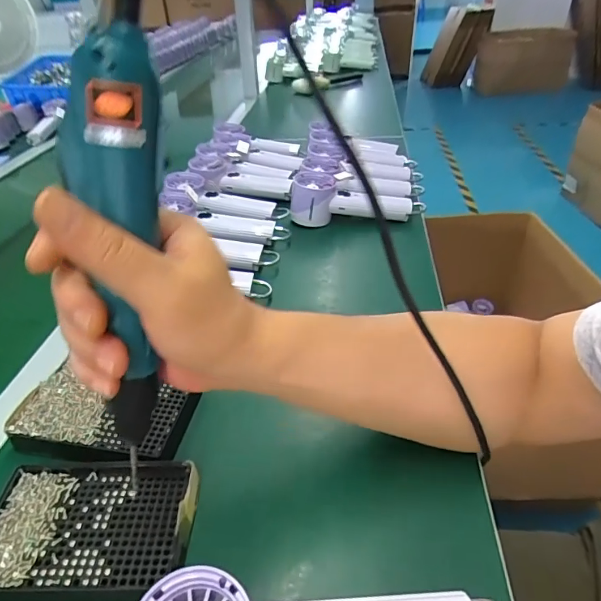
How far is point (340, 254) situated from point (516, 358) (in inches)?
12.46

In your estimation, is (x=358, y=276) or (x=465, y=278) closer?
(x=358, y=276)

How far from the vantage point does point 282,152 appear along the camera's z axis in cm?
87.7

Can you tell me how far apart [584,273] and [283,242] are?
1255 mm

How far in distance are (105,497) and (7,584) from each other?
7.3 centimetres

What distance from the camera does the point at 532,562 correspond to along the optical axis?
40.7 centimetres

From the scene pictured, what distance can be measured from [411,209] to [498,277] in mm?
954

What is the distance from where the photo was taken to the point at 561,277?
1.48 meters

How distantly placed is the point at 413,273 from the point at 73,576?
22.76 inches

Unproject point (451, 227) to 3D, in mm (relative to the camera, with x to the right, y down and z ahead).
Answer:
(462, -222, 1397)

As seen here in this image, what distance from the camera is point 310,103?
1.47 m

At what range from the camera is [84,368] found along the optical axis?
21.6cm

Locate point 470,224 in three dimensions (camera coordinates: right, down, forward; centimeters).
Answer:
(52.1, -23.4, 140.3)

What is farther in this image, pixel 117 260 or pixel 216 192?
pixel 216 192

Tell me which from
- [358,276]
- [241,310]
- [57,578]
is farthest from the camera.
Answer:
[358,276]

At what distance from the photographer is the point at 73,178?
19.5 centimetres

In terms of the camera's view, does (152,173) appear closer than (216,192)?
Yes

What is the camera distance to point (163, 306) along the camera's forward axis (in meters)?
0.20

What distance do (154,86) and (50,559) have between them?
294mm

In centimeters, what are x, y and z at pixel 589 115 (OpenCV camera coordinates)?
(147.7, -94.4, 238.9)

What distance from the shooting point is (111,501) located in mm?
313

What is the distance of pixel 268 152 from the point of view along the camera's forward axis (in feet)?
2.83

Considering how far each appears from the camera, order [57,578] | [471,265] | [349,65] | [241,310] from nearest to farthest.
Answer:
1. [241,310]
2. [57,578]
3. [471,265]
4. [349,65]
